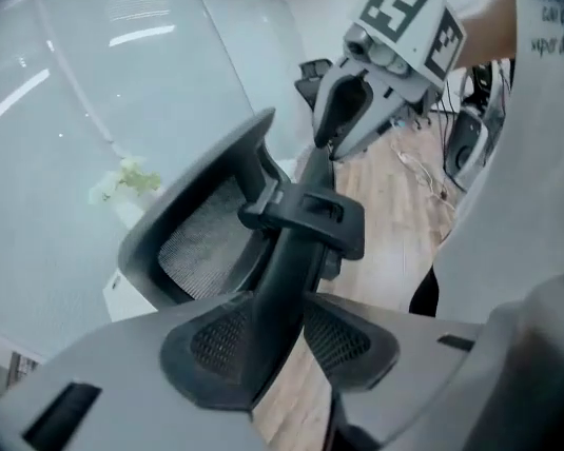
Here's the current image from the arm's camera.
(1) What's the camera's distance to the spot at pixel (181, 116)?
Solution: about 725 millimeters
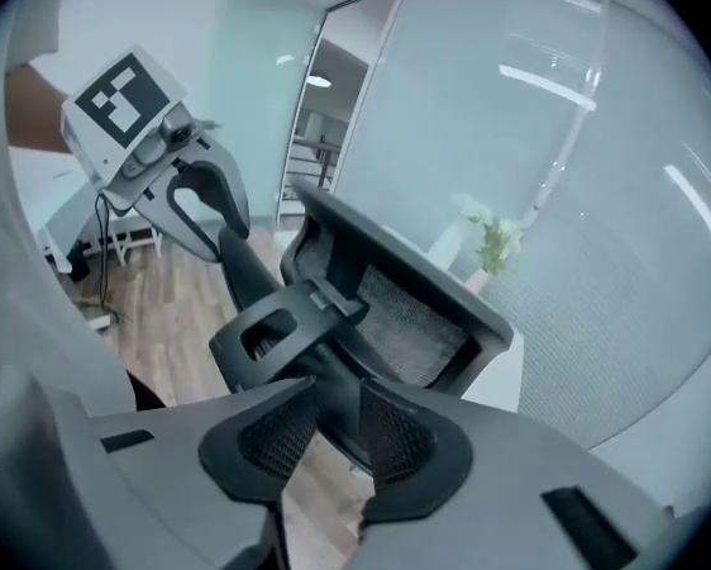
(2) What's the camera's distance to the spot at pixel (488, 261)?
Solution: about 614 millimeters
